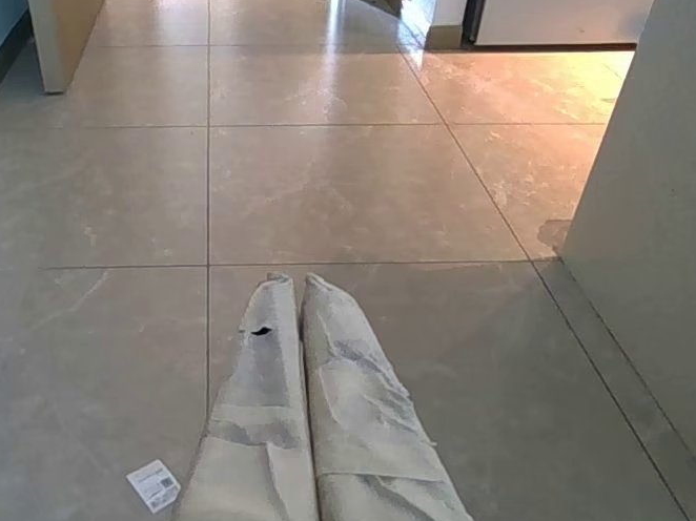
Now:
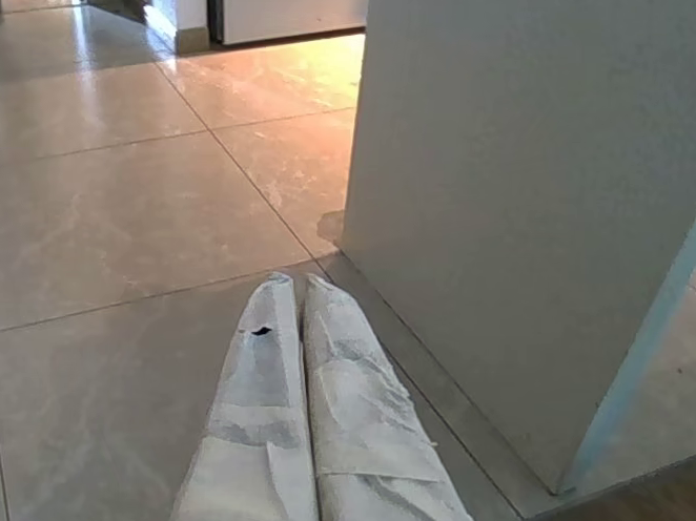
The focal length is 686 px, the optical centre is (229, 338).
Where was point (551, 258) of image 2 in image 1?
out of view
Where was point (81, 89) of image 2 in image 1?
[328, 70]
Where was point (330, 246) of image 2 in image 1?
[549, 250]
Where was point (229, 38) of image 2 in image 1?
[482, 39]
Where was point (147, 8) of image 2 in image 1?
[405, 2]
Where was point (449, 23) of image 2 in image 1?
out of view
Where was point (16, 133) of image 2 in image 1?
[263, 101]
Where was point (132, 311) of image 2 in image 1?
[344, 272]
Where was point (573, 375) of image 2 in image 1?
out of view
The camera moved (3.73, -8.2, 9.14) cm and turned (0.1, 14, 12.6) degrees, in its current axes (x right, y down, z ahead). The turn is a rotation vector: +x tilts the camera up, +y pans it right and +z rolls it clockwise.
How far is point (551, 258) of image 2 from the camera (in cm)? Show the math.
Same point in image 1: out of view, so can't triangulate
Estimated depth ≈ 78.4 cm
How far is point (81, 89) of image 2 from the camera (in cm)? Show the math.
Same point in image 1: (328, 70)
Lens distortion: small
With the camera's turn undone = (328, 70) rotated by (-0.1, -14, -12.6) degrees = (100, 73)
Disparity in x = 100 - 81 = 19 px
Pixels from centre = 100 - 229 = -129 px
Depth = (focal length * move right - pixels from centre * move ahead) / disparity = (686 * 3.73 - (-129) * 9.14) / 19 = (2558.78 - (-1179.06)) / 19 = 3737.84 / 19 = 196.7 cm
